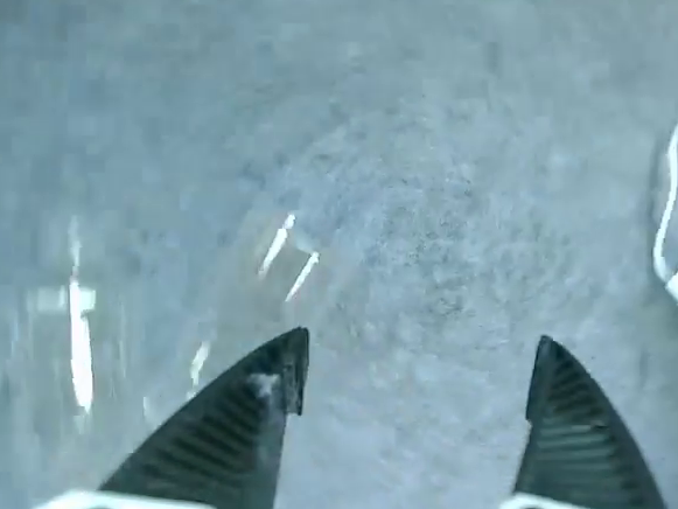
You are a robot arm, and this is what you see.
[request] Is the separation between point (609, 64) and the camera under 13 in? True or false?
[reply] true
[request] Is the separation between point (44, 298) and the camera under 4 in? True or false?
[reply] false
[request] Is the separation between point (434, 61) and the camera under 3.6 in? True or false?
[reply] false
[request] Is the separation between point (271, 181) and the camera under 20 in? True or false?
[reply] true
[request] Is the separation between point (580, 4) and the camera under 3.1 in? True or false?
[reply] false
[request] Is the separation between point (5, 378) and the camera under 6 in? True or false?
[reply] false
